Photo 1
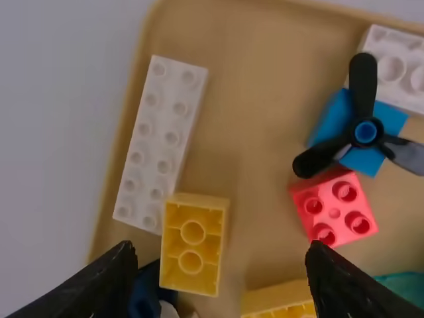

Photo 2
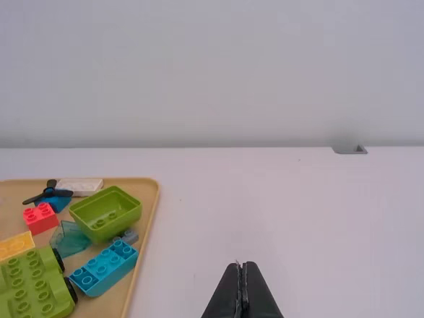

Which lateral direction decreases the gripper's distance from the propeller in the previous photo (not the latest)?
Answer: right
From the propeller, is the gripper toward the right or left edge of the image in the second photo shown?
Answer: right
